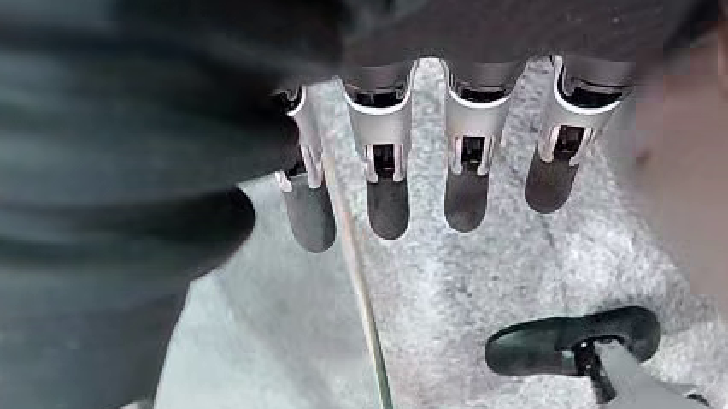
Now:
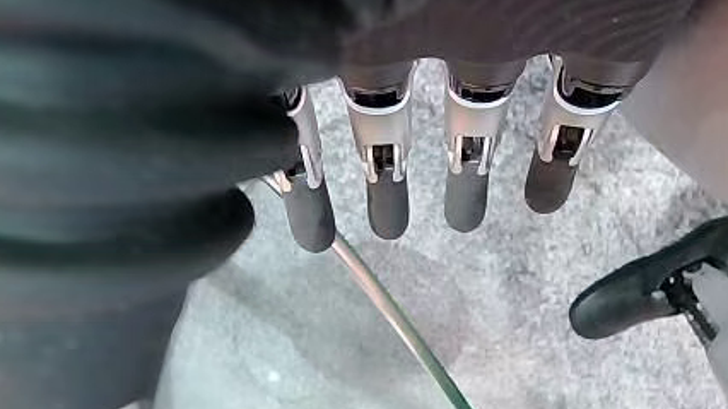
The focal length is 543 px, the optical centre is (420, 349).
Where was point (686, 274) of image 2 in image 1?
[596, 344]
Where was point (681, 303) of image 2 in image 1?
[585, 367]
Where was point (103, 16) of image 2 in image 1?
on the gripper
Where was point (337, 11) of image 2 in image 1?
on the gripper
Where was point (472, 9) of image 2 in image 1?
on the gripper
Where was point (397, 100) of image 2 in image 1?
on the gripper
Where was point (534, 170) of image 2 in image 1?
on the gripper
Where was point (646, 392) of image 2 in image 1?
out of view
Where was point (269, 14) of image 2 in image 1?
on the gripper
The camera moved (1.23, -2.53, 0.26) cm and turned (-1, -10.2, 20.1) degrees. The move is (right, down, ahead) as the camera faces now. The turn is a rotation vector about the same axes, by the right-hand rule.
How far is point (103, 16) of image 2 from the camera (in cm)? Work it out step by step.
Match in image 1: it moves with the camera, so can't triangulate
Estimated depth ≈ 3.6 cm
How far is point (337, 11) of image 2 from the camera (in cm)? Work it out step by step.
Match in image 1: it moves with the camera, so can't triangulate
Estimated depth ≈ 5.4 cm
